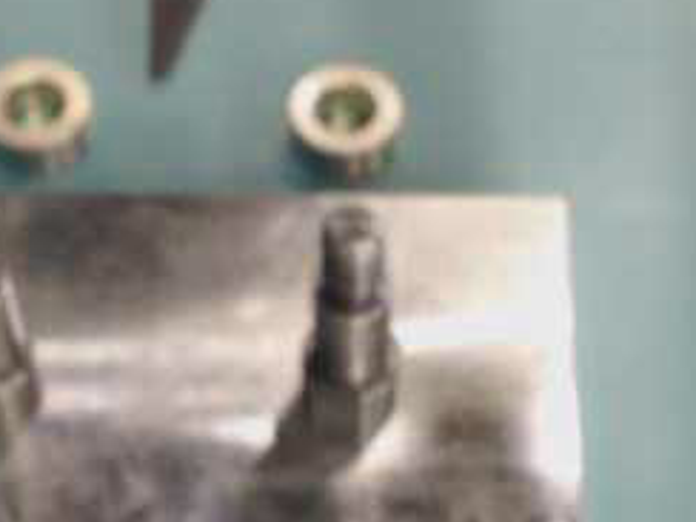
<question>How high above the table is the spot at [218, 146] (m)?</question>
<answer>Its height is 0.000 metres.</answer>
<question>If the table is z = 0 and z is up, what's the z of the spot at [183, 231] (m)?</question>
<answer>Its height is 0.022 metres.</answer>
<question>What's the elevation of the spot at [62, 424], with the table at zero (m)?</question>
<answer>It's 0.022 metres up.</answer>
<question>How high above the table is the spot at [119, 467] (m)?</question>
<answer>Its height is 0.022 metres.</answer>
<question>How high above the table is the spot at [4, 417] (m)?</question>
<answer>It's 0.027 metres up.</answer>
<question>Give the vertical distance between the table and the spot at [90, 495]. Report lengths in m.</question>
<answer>Its height is 0.022 metres.</answer>
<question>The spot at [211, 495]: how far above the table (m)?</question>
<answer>Its height is 0.022 metres.</answer>
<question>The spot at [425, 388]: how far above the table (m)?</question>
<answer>Its height is 0.022 metres.</answer>
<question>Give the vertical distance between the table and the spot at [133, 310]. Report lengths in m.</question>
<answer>It's 0.022 metres up.</answer>
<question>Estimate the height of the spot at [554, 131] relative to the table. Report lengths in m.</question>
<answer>Its height is 0.000 metres.</answer>
